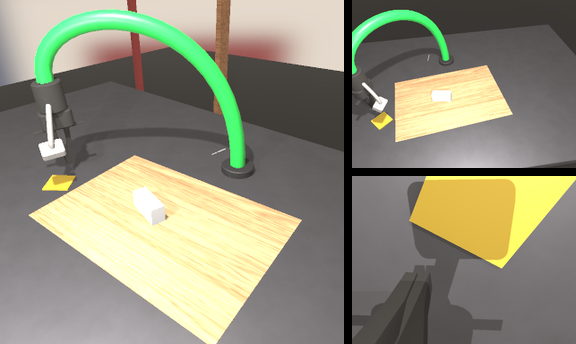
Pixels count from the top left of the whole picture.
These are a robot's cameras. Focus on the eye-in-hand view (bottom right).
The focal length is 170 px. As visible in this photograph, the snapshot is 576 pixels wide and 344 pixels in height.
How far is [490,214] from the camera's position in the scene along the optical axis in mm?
103

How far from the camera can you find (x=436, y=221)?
0.108 metres

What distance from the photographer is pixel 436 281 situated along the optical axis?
0.139 metres

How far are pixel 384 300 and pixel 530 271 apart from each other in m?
0.126

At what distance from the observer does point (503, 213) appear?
0.102m

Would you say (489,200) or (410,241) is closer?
(489,200)

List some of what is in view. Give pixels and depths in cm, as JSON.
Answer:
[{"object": "tile", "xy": [487, 210], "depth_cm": 10.2}]

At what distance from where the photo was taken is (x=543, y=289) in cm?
13.5

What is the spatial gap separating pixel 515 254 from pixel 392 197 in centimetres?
8.8

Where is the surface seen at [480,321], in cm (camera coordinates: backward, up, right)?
(-16.1, -5.8, 1.6)

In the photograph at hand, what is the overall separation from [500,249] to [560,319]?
9.6 cm

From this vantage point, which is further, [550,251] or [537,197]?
[550,251]

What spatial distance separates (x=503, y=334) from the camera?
16.9 centimetres

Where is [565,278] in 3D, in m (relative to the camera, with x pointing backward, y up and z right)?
(-0.128, -0.014, 0.078)

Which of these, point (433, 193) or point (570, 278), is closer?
point (433, 193)

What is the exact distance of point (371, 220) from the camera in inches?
4.54

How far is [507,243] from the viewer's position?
11.2 centimetres
